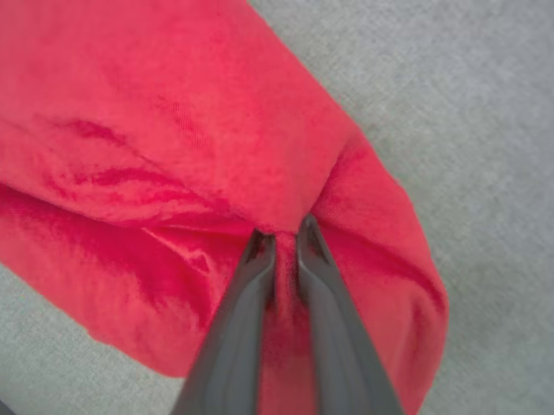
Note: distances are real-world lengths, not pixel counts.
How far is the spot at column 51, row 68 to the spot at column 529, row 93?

0.22 m

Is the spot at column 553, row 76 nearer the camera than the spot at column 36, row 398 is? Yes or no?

yes

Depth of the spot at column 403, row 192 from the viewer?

It's 0.12 m away.

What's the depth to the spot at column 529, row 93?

Maybe 0.12 m.

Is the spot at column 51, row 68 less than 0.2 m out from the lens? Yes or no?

yes

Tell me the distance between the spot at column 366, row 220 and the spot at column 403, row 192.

Around 0.02 m, point to point.

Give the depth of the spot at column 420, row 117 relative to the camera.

Maybe 0.12 m.

